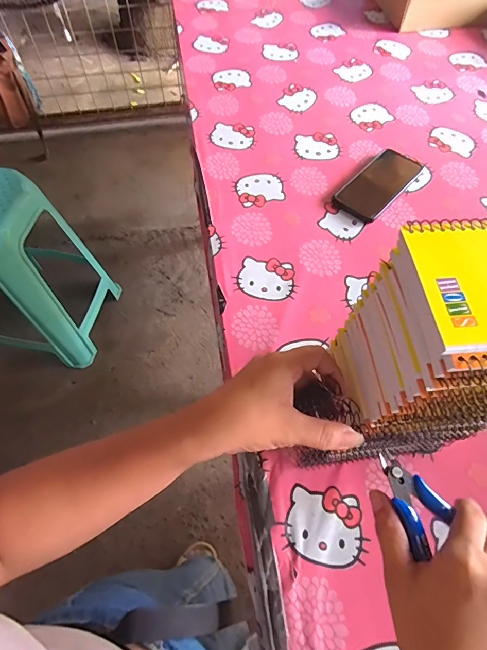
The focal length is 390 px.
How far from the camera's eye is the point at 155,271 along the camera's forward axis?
5.295 ft

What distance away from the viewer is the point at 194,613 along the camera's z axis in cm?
36.2

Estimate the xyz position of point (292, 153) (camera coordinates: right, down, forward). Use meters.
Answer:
(0.087, -0.305, 0.694)

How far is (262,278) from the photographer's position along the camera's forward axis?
0.563 metres

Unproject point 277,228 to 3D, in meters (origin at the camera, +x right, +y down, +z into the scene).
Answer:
(0.053, -0.151, 0.610)

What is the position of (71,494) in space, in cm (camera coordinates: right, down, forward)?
(-12.4, 12.3, 28.2)

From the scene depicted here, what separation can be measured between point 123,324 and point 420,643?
1.383 metres

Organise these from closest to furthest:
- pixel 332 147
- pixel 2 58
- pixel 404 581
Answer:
pixel 404 581 < pixel 332 147 < pixel 2 58

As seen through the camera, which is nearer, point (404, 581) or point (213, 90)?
point (404, 581)

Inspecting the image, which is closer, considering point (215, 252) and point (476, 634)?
point (476, 634)

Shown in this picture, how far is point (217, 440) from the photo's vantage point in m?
0.268

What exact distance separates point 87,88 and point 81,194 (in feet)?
1.149

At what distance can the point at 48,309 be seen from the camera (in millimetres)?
1202

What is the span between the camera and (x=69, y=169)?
53.24 inches

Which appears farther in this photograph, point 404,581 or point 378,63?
point 378,63

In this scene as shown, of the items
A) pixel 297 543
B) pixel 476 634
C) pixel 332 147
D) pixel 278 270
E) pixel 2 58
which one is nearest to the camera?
pixel 476 634

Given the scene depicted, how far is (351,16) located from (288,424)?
107.2 centimetres

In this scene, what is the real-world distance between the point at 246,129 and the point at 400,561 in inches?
27.77

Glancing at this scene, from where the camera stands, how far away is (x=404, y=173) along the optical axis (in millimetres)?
670

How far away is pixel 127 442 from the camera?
286mm

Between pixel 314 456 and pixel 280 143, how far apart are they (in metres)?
0.546

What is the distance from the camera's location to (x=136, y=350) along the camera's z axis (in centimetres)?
139.1

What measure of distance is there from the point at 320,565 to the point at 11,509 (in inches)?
11.36
